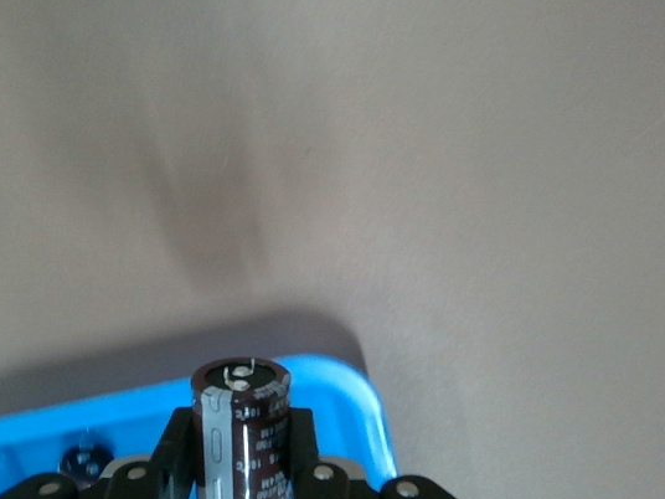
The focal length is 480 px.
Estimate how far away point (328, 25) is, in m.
0.208
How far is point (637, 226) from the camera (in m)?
0.224
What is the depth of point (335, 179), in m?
0.227
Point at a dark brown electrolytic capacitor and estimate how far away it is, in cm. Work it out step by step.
Position in the image: (243, 446)
Opposite edges: (200, 448), (288, 447)
Apparent span = √((288 - 200)² + (448 - 447)²) = 88 px
True span ≈ 2.5 cm
Distance from the camera = focal length · true span / apparent span = 480 · 2.5 / 88 = 13.6 cm
